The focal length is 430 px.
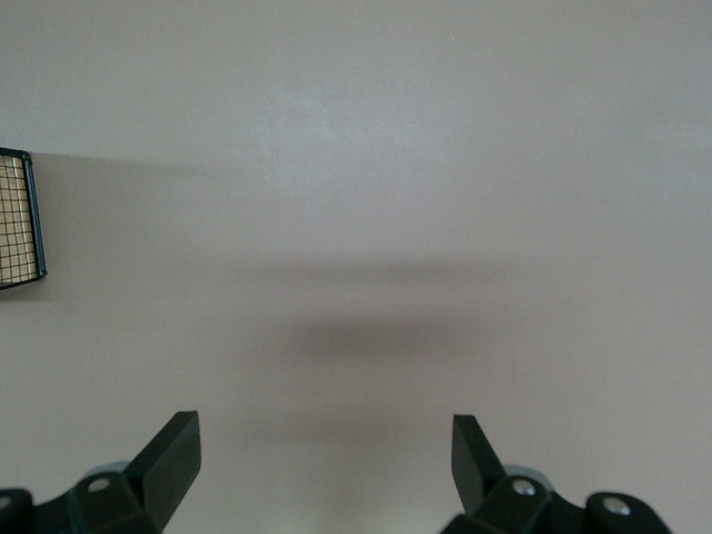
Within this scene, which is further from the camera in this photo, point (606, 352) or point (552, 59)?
point (606, 352)

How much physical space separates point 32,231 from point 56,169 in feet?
0.273

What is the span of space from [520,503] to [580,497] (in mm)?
644

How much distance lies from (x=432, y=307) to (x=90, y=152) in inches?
18.40

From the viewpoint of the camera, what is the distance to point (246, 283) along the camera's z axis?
553mm

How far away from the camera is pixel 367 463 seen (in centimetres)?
59.8

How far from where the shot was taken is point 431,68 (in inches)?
20.08

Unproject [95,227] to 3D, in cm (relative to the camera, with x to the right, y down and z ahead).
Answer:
(-33.3, -5.2, 53.9)

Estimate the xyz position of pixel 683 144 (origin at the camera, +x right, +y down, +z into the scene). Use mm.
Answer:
(402, -154, 527)

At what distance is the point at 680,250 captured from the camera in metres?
0.551

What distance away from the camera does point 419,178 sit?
53.2cm

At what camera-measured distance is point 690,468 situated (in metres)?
0.605

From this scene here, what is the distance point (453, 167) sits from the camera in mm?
530

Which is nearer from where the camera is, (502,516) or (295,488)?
(502,516)

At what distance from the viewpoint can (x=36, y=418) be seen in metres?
0.582

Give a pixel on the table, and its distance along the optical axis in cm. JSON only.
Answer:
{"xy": [324, 456], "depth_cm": 59.6}

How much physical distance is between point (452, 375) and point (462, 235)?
188mm

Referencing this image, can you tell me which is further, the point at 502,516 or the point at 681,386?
the point at 681,386
